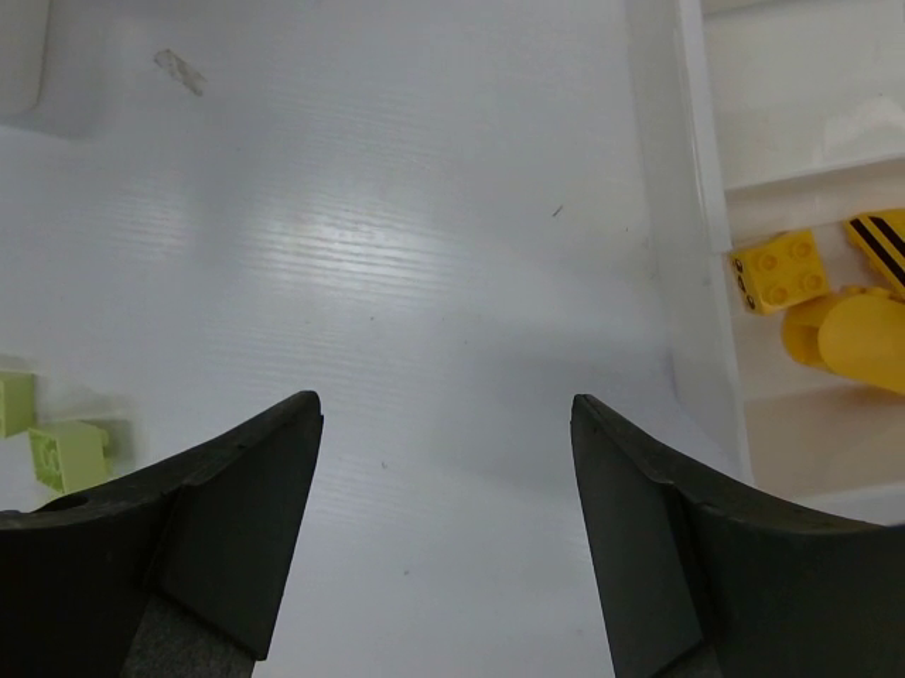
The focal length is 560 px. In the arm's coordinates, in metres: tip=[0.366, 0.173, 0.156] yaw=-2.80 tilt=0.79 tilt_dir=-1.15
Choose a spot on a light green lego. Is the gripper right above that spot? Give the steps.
Light green lego: at (17, 384)
Where the gripper would land: (476, 349)
Error right in the picture ≈ -0.244 m
Error up in the picture ≈ -0.020 m
Picture right, in the arm's axes = (cos(yaw), sin(yaw)) = (cos(-2.80), sin(-2.80)) = (-0.942, -0.335)
Picture up, in the arm's axes = (-sin(yaw), cos(yaw)) = (0.335, -0.942)
Move = error right · picture right + error up · picture up = -0.244 · (-0.942, -0.335) + (-0.020) · (0.335, -0.942) = (0.223, 0.101) m
New position = tip + move = (0.366, 0.173) + (0.223, 0.101) = (0.589, 0.274) m
Distance to move = √(0.223² + 0.101²) = 0.245 m
Lined up (within 0.02 m)? 0.245 ≥ 0.02, so no
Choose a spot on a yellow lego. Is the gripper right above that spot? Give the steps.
Yellow lego: at (781, 274)
Where the gripper would land: (476, 349)
Error right in the picture ≈ 0.142 m
Error up in the picture ≈ 0.039 m
Picture right, in the arm's axes = (cos(yaw), sin(yaw)) = (cos(-2.80), sin(-2.80)) = (-0.942, -0.335)
Picture up, in the arm's axes = (-sin(yaw), cos(yaw)) = (0.335, -0.942)
Move = error right · picture right + error up · picture up = 0.142 · (-0.942, -0.335) + 0.039 · (0.335, -0.942) = (-0.121, -0.084) m
New position = tip + move = (0.366, 0.173) + (-0.121, -0.084) = (0.245, 0.089) m
Distance to move = √((-0.121)² + (-0.084)²) = 0.147 m
Lined up (within 0.02 m)? 0.147 ≥ 0.02, so no
